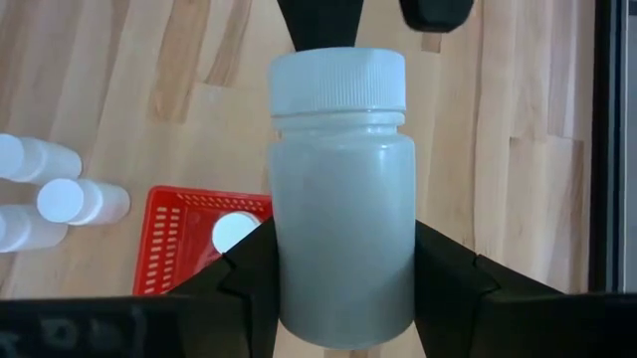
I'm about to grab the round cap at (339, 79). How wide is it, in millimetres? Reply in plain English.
Best guess: 14 millimetres.
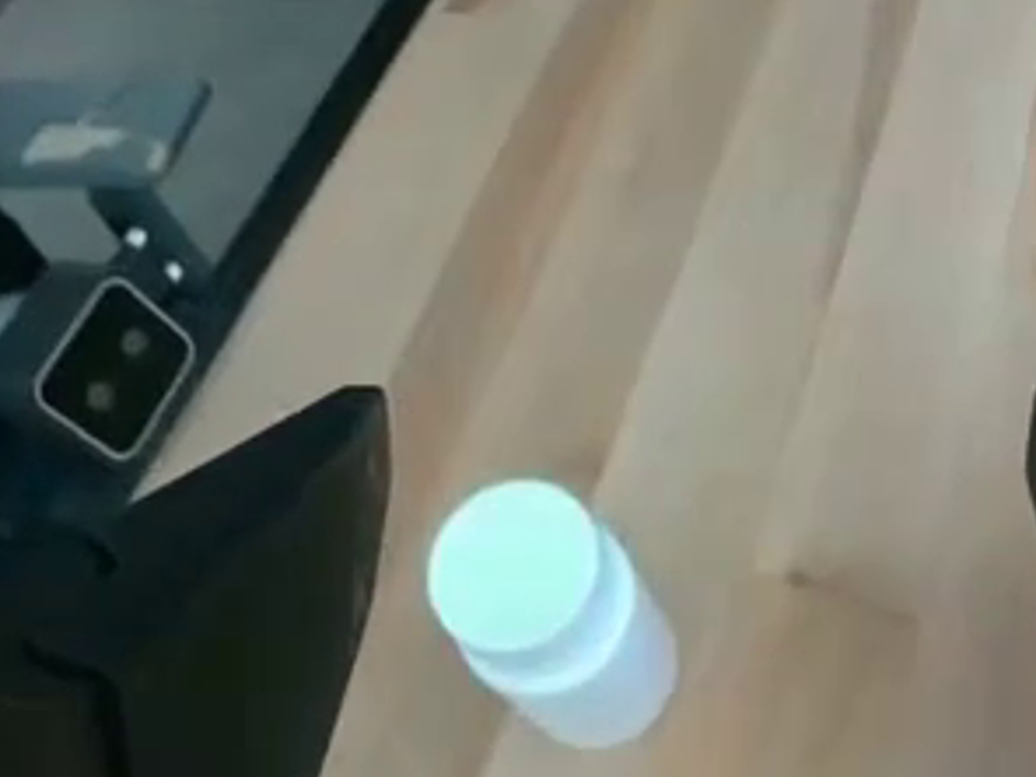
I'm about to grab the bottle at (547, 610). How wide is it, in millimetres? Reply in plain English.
Best guess: 38 millimetres.
